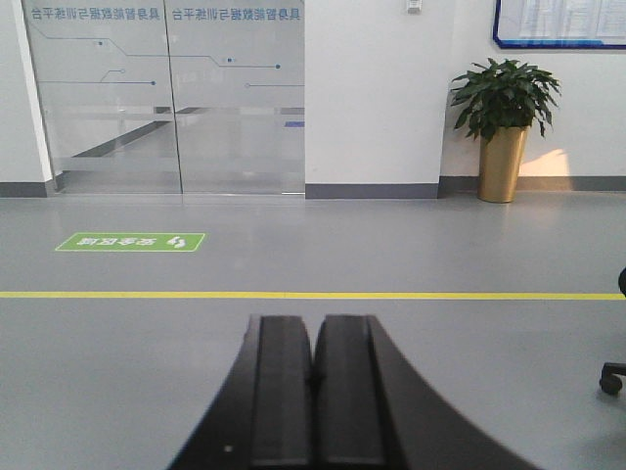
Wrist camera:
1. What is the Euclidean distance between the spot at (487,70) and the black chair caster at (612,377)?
Approximately 2.21 m
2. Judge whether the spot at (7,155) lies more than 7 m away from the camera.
No
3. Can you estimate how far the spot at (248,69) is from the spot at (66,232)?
Approximately 1.53 m
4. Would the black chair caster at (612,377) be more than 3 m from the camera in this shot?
No
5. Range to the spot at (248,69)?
Approximately 3.21 m
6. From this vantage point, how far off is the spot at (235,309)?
Approximately 1.96 m
